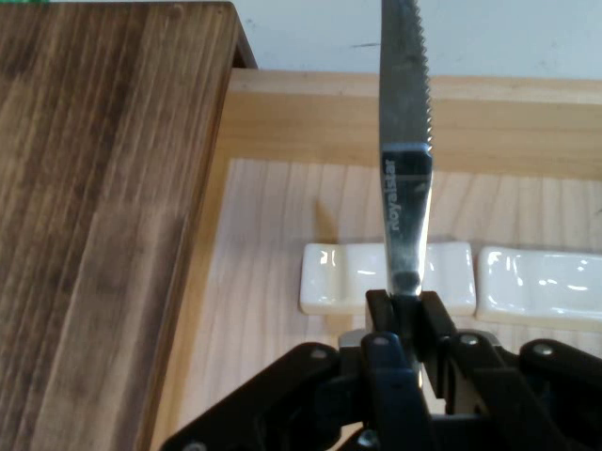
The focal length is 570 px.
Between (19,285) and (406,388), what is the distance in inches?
9.23

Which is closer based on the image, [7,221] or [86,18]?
[7,221]

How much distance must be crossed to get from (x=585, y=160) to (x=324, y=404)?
28.8cm

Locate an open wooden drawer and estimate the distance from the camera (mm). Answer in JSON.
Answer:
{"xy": [282, 122], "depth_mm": 355}

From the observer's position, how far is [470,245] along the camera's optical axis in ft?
1.203

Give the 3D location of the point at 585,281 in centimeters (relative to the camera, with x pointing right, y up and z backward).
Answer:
(16.5, -3.3, -33.3)

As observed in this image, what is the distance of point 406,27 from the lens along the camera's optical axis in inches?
6.52

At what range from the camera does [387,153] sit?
0.549ft

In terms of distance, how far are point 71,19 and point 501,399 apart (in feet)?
1.078

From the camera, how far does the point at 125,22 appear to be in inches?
13.06

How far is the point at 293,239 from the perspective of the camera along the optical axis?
387 millimetres

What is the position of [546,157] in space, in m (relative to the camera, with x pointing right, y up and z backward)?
(0.150, 0.041, -0.352)

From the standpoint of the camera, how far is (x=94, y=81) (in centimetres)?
32.0

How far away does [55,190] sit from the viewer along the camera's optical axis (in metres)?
0.299

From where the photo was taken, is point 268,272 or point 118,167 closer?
point 118,167

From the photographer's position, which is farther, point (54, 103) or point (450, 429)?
point (54, 103)

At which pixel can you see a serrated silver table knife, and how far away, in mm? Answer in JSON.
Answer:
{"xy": [404, 178], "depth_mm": 168}

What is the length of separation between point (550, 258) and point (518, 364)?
9.06 inches

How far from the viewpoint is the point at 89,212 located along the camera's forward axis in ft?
0.954

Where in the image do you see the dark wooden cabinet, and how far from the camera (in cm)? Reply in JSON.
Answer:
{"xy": [85, 216], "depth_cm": 29.0}
